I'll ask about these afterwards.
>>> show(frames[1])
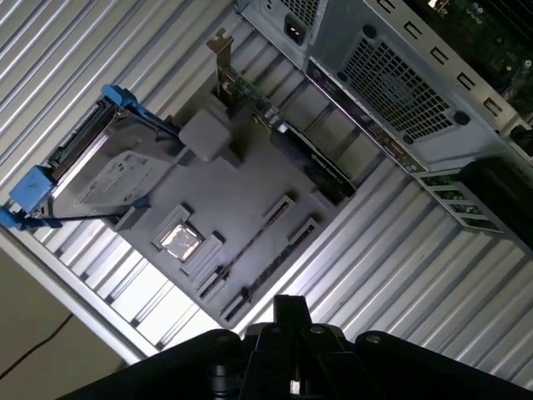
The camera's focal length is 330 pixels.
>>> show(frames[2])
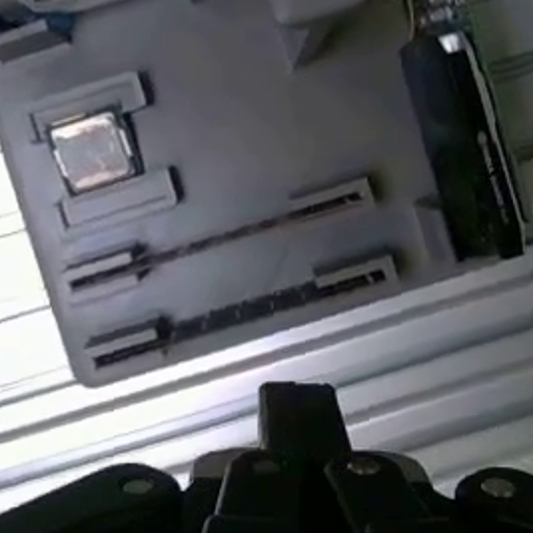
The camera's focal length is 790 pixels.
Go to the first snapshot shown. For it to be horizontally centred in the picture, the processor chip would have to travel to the right.
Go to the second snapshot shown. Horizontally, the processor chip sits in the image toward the left.
